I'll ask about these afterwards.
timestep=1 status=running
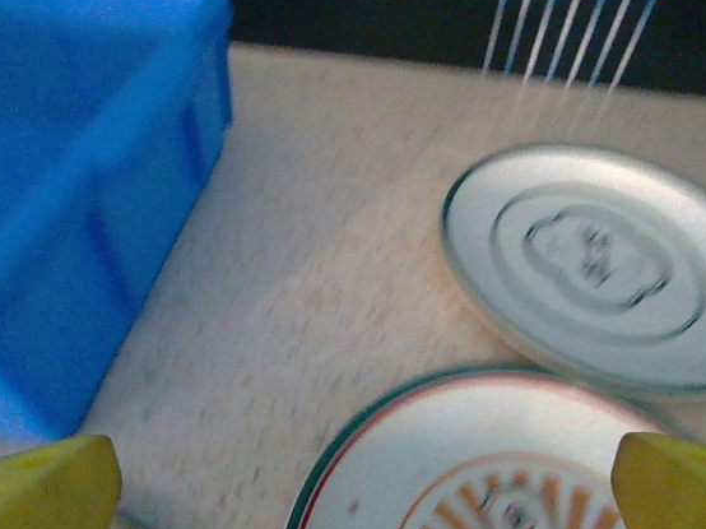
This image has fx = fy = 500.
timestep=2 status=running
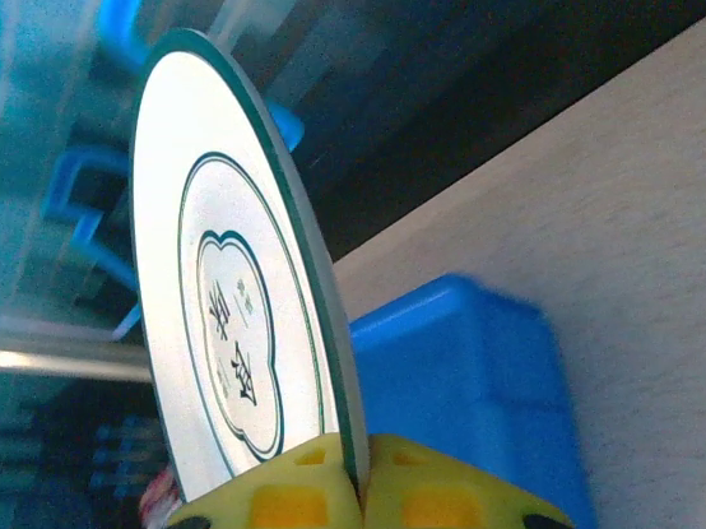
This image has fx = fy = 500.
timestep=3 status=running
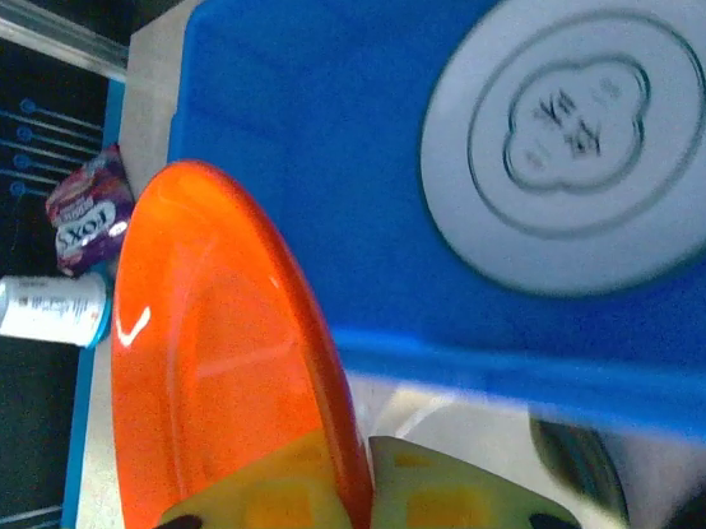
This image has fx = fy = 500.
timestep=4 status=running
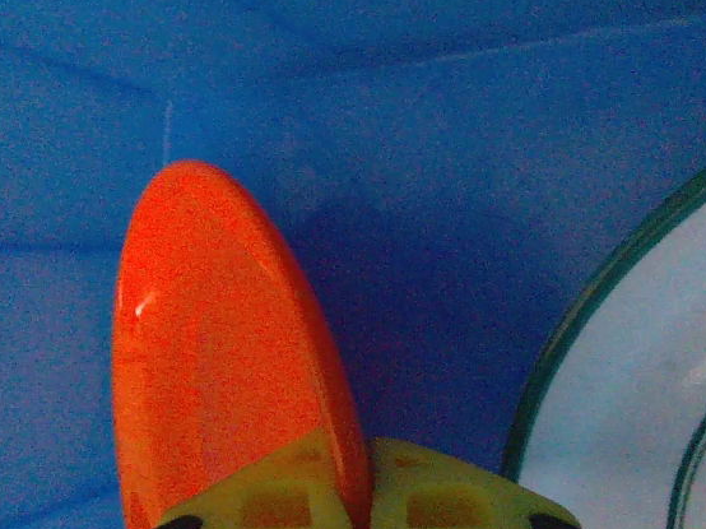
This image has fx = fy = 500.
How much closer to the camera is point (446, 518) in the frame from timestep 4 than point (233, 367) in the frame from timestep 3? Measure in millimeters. 84 millimetres.
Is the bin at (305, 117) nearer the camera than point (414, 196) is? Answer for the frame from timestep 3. Nope.
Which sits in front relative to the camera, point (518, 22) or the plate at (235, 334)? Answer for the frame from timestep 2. The plate at (235, 334).
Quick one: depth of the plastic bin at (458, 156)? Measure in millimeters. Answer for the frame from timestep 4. 122 millimetres.
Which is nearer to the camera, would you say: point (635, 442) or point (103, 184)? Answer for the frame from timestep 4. Point (635, 442).
